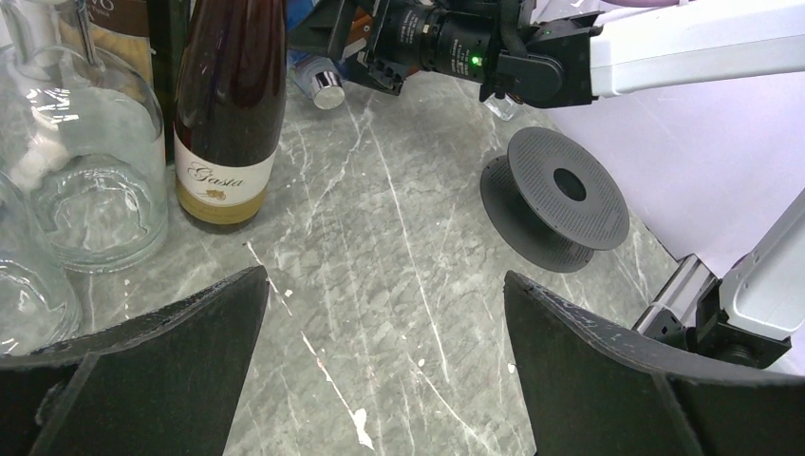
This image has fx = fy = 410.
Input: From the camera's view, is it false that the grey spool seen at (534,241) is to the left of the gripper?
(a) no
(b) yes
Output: b
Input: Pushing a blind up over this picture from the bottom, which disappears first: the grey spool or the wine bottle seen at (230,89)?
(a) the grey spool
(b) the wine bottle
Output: a
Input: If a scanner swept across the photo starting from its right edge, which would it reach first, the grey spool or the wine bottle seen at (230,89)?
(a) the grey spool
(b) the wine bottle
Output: a
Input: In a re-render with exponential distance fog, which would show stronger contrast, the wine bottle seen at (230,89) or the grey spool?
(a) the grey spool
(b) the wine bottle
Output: b
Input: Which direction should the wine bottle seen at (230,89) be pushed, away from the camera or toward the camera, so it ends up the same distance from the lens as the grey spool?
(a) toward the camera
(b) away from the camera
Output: b
